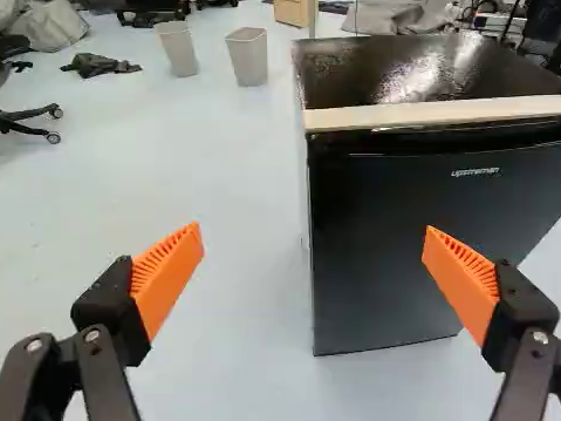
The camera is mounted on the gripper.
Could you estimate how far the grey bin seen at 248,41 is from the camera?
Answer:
The depth is 6.7 ft.
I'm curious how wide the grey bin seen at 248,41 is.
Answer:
Probably around 0.9 ft.
